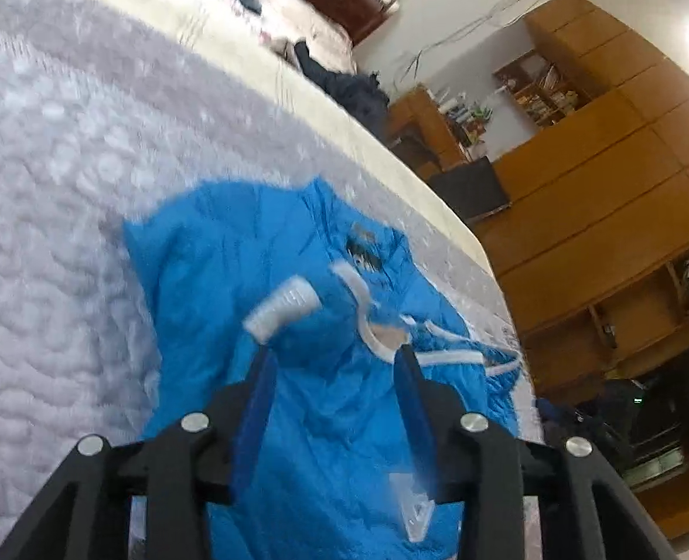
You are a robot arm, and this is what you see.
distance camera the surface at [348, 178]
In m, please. About 0.487m
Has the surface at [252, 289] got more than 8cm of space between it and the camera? Yes
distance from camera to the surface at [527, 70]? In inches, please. About 97.4in
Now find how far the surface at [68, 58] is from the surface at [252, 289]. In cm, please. About 25.8cm
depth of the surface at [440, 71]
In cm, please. About 265.1cm
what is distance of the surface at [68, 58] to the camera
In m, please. About 0.188m
